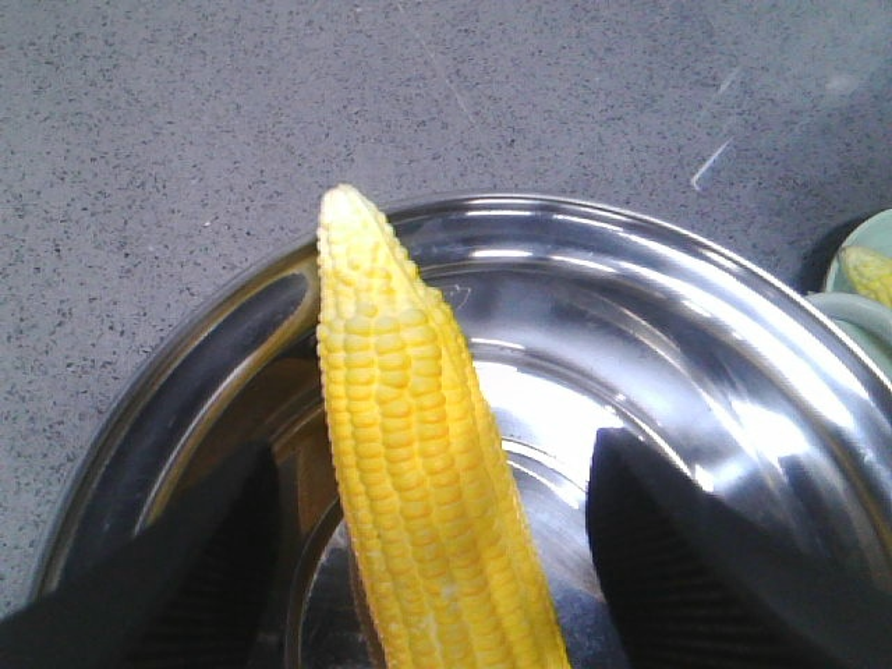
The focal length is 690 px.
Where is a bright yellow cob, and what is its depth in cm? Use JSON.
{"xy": [450, 570], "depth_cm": 15.2}
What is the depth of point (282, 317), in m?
0.17
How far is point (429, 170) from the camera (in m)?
0.35
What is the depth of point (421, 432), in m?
0.15
